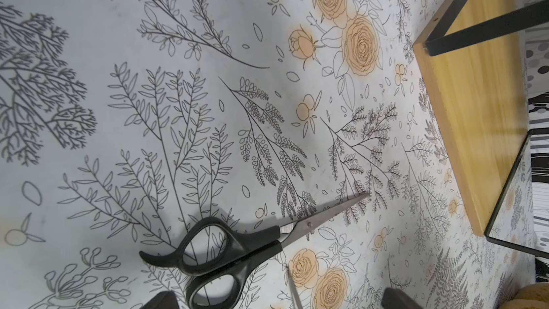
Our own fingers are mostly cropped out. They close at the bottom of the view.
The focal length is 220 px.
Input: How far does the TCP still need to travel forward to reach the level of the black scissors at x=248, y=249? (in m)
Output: 0.035 metres.
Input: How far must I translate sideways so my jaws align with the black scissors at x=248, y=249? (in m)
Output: Left: 0.015 metres.
